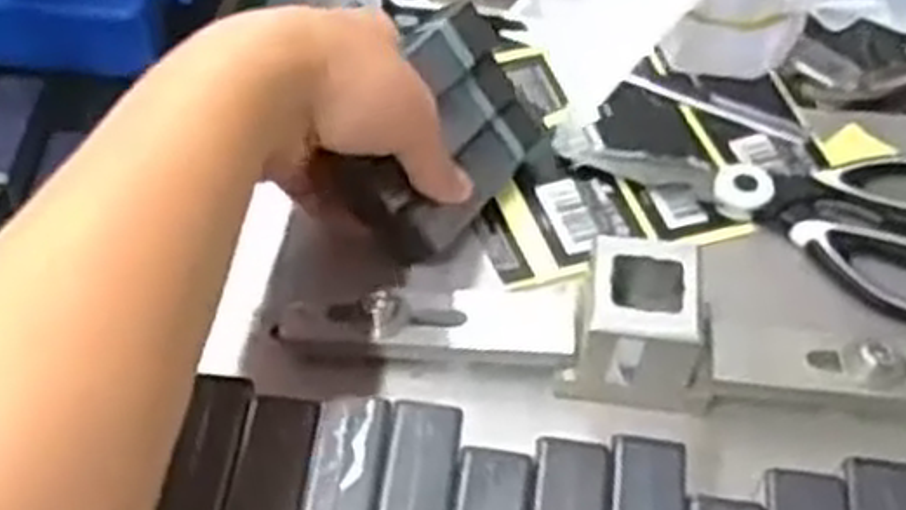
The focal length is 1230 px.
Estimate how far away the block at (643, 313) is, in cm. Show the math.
Opposite edges: (634, 240), (634, 406)
Physical size ≈ 6.6 cm
Size in pixels = 406 − 240 = 166 px
Depth = focal length × physical size ÷ size in pixels = 1230 × 6.6 ÷ 166 = 48.9 cm
